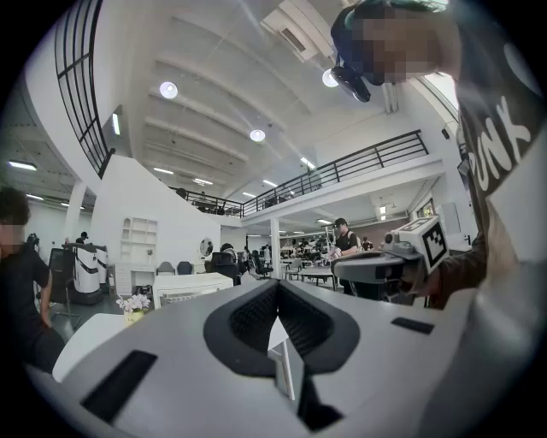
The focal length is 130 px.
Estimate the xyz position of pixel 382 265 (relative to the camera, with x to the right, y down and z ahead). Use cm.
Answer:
(14.5, 6.4, 13.7)

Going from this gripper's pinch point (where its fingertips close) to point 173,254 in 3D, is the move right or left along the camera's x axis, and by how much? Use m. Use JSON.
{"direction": "left", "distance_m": 2.839}

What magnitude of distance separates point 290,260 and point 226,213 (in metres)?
3.786

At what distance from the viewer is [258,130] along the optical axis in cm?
374.5

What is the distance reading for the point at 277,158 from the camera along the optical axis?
18.985 ft

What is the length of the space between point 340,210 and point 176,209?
17.894 ft

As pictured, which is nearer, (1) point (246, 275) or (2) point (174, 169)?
(1) point (246, 275)

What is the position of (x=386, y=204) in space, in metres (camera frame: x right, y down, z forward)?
(3.709, -0.425, 3.462)

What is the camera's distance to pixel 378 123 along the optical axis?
2795mm

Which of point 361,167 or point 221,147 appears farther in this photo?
point 221,147

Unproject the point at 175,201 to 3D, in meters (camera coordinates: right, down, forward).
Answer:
(-2.933, -0.485, 3.277)

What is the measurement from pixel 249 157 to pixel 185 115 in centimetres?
337.8

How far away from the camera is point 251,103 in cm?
342.0

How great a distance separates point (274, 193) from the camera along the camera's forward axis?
17.331 feet

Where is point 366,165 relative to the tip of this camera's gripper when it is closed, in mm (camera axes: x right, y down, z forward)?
(2500, -1482, 2840)

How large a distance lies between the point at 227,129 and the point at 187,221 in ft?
13.038

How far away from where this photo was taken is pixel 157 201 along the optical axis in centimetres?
285.0

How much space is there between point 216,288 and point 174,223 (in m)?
3.617

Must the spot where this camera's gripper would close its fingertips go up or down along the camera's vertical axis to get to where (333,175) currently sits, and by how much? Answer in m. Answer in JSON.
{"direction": "up", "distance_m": 1.313}

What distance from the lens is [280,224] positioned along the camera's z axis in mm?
5676

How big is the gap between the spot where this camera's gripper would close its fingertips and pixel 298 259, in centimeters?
405.4

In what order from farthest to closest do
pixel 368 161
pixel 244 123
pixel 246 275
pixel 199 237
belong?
pixel 244 123 > pixel 199 237 > pixel 368 161 > pixel 246 275

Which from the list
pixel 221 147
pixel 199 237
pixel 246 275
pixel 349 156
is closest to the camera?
pixel 246 275

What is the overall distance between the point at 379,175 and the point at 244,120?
4767 mm

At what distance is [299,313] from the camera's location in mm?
76

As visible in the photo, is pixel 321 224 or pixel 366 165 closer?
pixel 366 165

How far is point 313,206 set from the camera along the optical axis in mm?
3820
